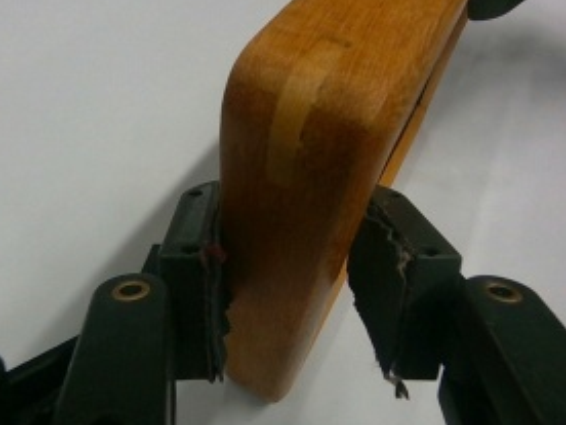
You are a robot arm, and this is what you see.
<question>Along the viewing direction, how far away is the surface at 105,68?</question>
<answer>22.1 cm</answer>
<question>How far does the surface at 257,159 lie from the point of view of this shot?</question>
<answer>7.2 cm</answer>
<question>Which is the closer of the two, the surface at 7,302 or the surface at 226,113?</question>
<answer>The surface at 226,113</answer>
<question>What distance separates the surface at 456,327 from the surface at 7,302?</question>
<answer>14.5 cm</answer>
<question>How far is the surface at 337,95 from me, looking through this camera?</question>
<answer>6.3 cm</answer>
